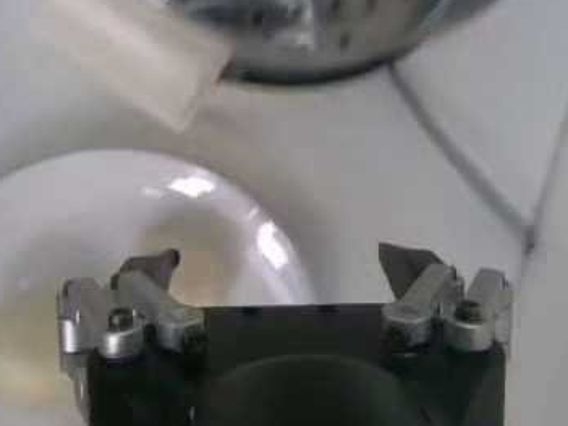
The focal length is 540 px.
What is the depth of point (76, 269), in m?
0.400
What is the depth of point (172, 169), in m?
0.408
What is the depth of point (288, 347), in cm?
14.3
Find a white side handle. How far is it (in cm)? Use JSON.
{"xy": [131, 39], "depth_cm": 23.9}
